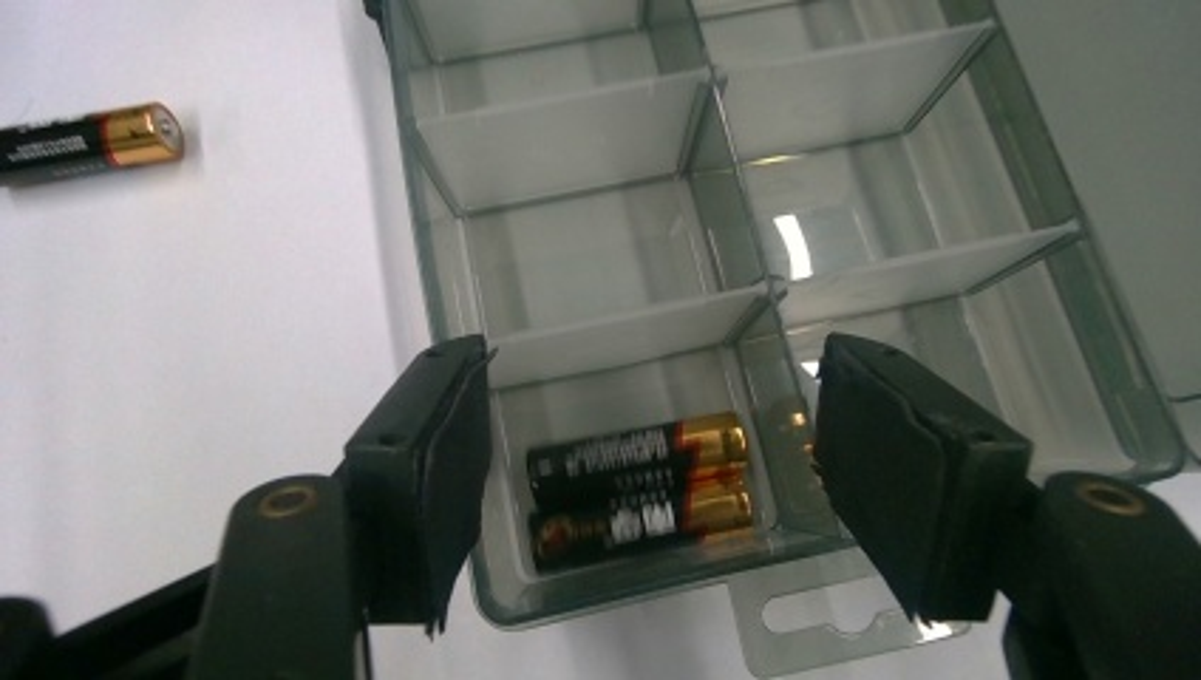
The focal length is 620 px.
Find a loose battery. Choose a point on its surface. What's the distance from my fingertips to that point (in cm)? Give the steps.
Where the fingertips would meet: at (648, 376), depth ≈ 11.2 cm
Loose battery: at (86, 140), depth ≈ 15.7 cm
Forward = object depth − fingertip depth = 15.7 − 11.2 = 4.5 cm
Right of the fingertips ≈ -14.1 cm
Down from the fingertips ≈ -5.8 cm
Straight-line distance = √(forward² + right² + down²) = √(4.5² + (-14.1)² + (-5.8)²) = 15.9 cm
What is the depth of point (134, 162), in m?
0.165
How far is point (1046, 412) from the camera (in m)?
0.153
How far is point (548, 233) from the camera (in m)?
0.164
